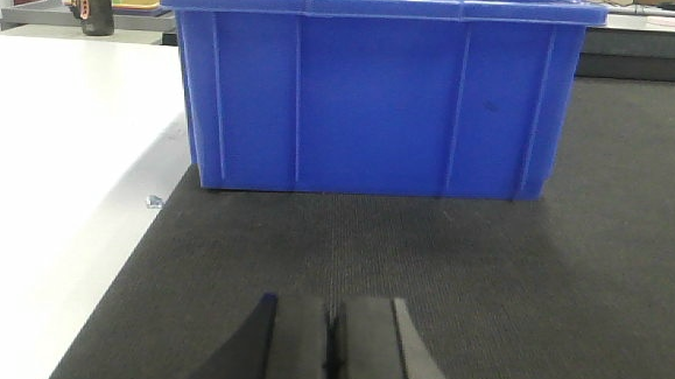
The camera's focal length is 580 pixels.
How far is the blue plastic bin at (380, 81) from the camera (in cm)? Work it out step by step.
Actual size ≈ 31.9 cm
Opposite edges: (183, 74), (569, 88)
Size in the image = √((569 - 183)² + (88 - 74)²) = 386 px
Distance = focal length × actual size / size in the image = 580 × 31.9 / 386 = 47.9 cm
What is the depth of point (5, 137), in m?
0.703
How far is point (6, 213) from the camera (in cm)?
51.2
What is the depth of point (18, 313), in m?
0.374
